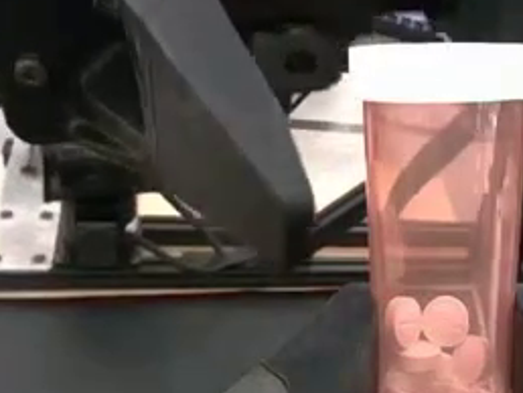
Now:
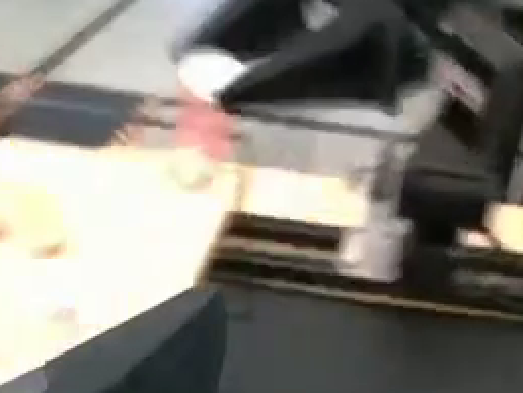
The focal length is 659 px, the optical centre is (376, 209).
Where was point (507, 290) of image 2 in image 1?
[205, 260]
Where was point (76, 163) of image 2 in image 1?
out of view
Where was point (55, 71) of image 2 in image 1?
out of view
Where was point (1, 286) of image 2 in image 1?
out of view
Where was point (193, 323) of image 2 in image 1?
on the gripper
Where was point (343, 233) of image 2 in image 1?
out of view
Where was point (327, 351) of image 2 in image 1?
out of view
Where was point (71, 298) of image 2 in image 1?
out of view
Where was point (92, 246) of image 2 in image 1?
out of view
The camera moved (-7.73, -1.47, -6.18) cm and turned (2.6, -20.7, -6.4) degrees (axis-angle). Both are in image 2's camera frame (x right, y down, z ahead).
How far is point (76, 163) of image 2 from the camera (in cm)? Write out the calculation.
Match in image 1: out of view, so can't triangulate
Depth by eye ≈ 49.6 cm
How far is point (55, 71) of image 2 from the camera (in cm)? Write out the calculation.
Match in image 1: out of view, so can't triangulate
Depth by eye ≈ 261.6 cm
